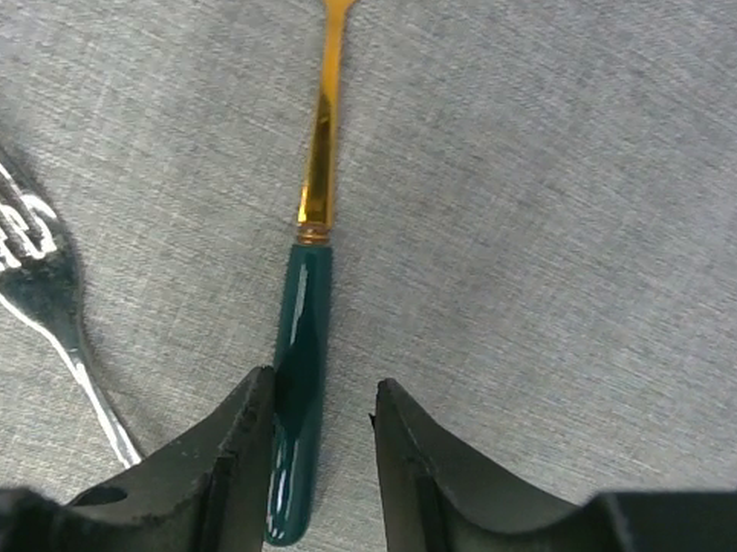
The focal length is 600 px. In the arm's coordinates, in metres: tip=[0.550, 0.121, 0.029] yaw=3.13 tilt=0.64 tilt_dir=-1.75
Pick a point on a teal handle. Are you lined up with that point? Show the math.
Teal handle: at (311, 263)
Where the gripper would land, going straight down: (318, 377)
Offset right in the image ≈ -0.002 m
Offset up in the image ≈ 0.030 m
Image right, in the arm's axes = (cos(yaw), sin(yaw)) = (cos(3.13), sin(3.13)) = (-1.000, 0.012)
Image up, in the arm's axes = (-sin(yaw), cos(yaw)) = (-0.012, -1.000)
Move = offset right × image right + offset up × image up = -0.002 × (-1.000, 0.012) + 0.030 × (-0.012, -1.000) = (0.002, -0.030) m
New position = tip + move = (0.550, 0.121) + (0.002, -0.030) = (0.552, 0.091) m
Length of the move = √(0.002² + (-0.030)²) = 0.030 m
Lined up (within 0.02 m)? 0.030 ≥ 0.02, so no
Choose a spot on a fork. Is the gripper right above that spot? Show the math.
Fork: at (14, 217)
Where the gripper would land, going straight down: (318, 377)
Offset right in the image ≈ -0.073 m
Offset up in the image ≈ 0.043 m
Image right, in the arm's axes = (cos(yaw), sin(yaw)) = (cos(3.13), sin(3.13)) = (-1.000, 0.012)
Image up, in the arm's axes = (-sin(yaw), cos(yaw)) = (-0.012, -1.000)
Move = offset right × image right + offset up × image up = -0.073 × (-1.000, 0.012) + 0.043 × (-0.012, -1.000) = (0.072, -0.044) m
New position = tip + move = (0.550, 0.121) + (0.072, -0.044) = (0.622, 0.077) m
Length of the move = √(0.072² + (-0.044)²) = 0.084 m
Lined up (within 0.02 m)? 0.084 ≥ 0.02, so no
